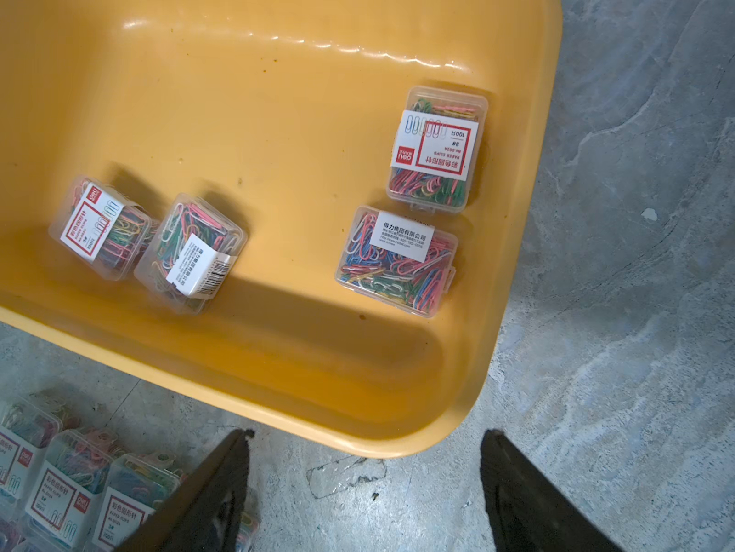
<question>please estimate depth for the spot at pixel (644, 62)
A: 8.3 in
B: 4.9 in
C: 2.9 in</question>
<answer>A</answer>
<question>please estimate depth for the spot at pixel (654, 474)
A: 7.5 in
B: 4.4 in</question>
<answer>A</answer>
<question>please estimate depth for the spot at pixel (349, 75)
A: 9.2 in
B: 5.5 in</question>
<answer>A</answer>
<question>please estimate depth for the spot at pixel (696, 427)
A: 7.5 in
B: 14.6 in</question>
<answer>A</answer>
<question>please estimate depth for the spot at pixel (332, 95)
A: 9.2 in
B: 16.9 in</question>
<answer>A</answer>
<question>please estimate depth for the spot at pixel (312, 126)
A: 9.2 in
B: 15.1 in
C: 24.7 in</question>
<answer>A</answer>
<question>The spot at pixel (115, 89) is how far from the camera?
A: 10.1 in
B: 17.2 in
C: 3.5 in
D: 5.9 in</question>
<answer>A</answer>
